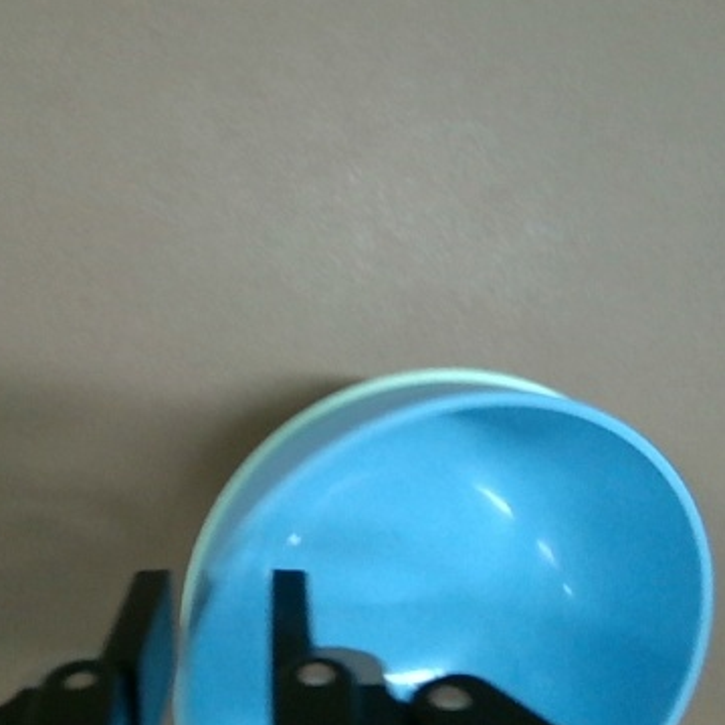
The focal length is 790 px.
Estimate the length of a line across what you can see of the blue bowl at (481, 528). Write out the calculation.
Actual size ≈ 12.6 cm
Edges: (185, 591), (712, 563)
Apparent size = sqrt((712 - 185)^2 + (591 - 563)^2) = 528 px
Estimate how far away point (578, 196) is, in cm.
26.0
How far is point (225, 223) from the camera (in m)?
0.246
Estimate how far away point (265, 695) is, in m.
0.189
